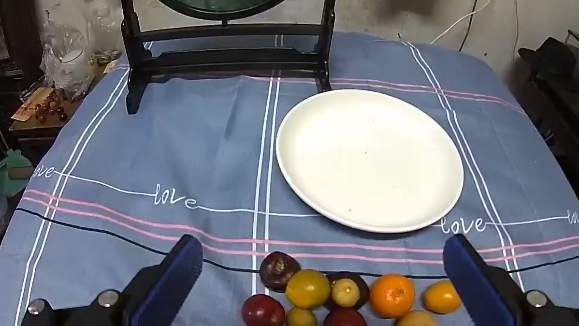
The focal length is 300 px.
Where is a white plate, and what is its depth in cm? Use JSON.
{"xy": [366, 159], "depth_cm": 41.1}
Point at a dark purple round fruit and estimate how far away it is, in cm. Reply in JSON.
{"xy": [262, 312], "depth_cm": 23.1}
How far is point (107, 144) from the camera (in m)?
0.369
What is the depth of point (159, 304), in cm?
7.0
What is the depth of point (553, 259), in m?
0.306
